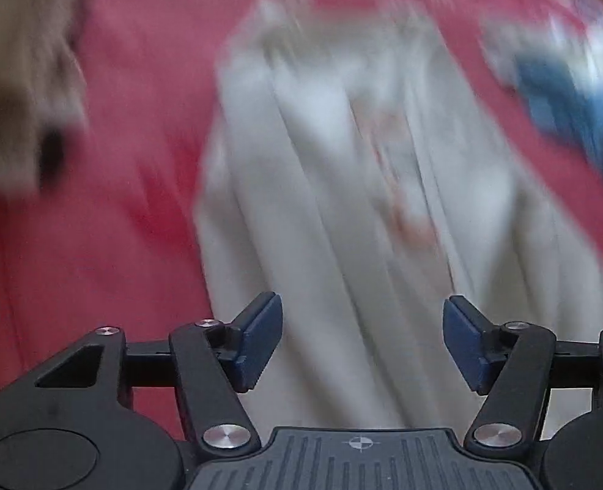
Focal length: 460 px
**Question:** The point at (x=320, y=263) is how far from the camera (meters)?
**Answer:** roughly 0.302 m

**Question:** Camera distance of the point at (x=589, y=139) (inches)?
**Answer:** roughly 19.2 in

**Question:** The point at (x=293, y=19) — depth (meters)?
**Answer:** roughly 0.439 m

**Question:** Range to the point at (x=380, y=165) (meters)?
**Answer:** roughly 0.366 m

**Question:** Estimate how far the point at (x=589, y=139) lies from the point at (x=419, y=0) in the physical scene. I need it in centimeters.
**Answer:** roughly 29.8 cm

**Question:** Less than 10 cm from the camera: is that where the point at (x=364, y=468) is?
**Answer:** yes

